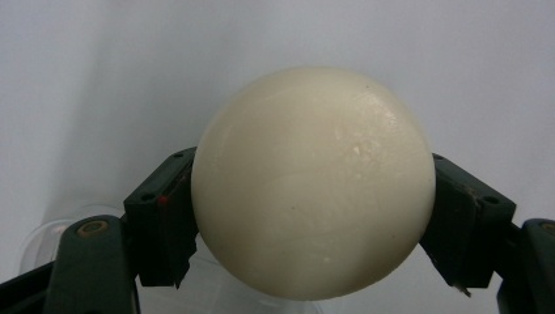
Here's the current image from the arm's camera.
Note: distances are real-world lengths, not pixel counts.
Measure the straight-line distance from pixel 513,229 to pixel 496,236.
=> Roughly 0.4 cm.
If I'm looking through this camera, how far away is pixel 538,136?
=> Roughly 12.9 cm.
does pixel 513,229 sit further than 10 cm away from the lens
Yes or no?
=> No.
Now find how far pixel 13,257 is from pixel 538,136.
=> Roughly 25.5 cm.
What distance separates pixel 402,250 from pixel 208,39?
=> Roughly 11.2 cm.
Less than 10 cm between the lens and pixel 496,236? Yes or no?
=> Yes.
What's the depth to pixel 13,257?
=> Roughly 13.8 cm.
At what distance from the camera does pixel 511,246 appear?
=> Roughly 6.6 cm.
